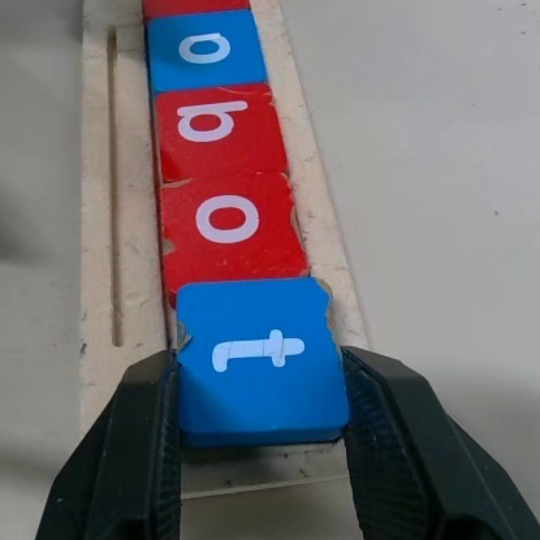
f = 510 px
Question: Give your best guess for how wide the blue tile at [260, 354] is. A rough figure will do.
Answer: 28 millimeters

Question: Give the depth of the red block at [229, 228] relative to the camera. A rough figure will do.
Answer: 114 millimeters

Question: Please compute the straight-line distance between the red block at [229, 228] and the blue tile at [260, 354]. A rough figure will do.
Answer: 35 millimeters

